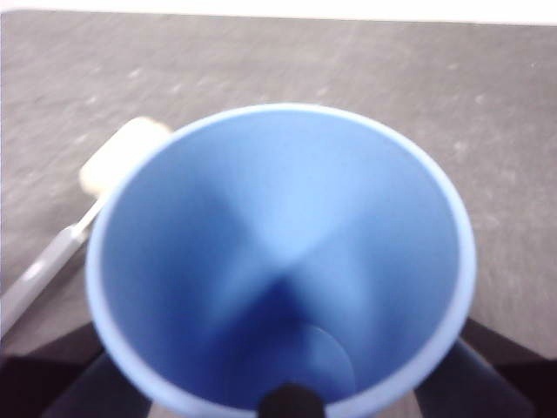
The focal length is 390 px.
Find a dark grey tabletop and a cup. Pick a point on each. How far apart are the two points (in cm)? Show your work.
Dark grey tabletop: pixel (418, 87), depth ≈ 43.3 cm
Cup: pixel (283, 262), depth ≈ 13.4 cm
Offset in the image plane ≈ 21.1 cm
Depth offset = 43.3 − 13.4 = 29.9 cm
Distance = √(offset in the image plane² + depth offset²) = √(21.1² + 29.9²) = 36.6 cm
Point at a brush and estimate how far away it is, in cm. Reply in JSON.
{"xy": [64, 246], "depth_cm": 28.7}
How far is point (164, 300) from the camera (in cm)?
9.8
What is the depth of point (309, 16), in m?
0.60
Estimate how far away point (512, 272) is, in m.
0.26
